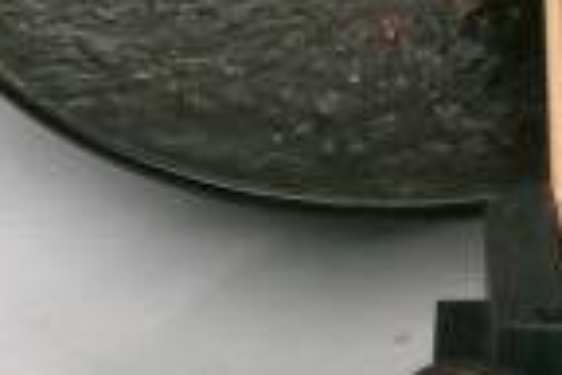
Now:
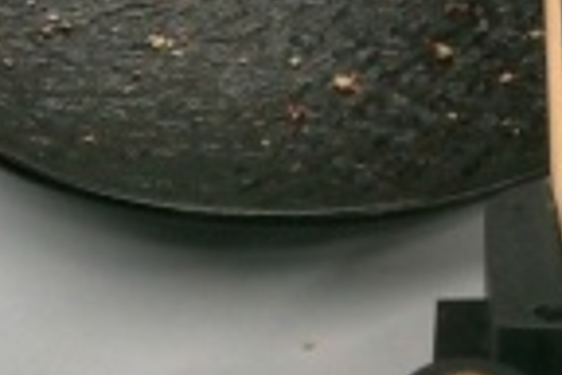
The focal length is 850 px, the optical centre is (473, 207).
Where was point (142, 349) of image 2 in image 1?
[213, 331]
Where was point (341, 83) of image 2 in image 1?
out of view
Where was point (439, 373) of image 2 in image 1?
on the gripper
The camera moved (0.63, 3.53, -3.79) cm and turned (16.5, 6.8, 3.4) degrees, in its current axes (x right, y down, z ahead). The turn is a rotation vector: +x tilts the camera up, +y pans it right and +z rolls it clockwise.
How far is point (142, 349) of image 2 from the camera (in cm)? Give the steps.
Same point in image 1: (213, 331)
Lens distortion: small
With the camera's turn undone = (213, 331) rotated by (-16.5, -6.8, -3.4) degrees = (83, 634)
Shift in y = 634 - 349 = 285 px
Pixels from centre = 634 - 207 = 427 px
Depth = (focal length * move down - pixels from centre * move ahead) / shift = (850 * 3.53 - 427 * (-3.79)) / 285 = (3000.5 - (-1618.33)) / 285 = 4618.83 / 285 = 16.2 cm
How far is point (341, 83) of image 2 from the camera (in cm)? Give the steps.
Same point in image 1: out of view, so can't triangulate
Depth: about 20.1 cm
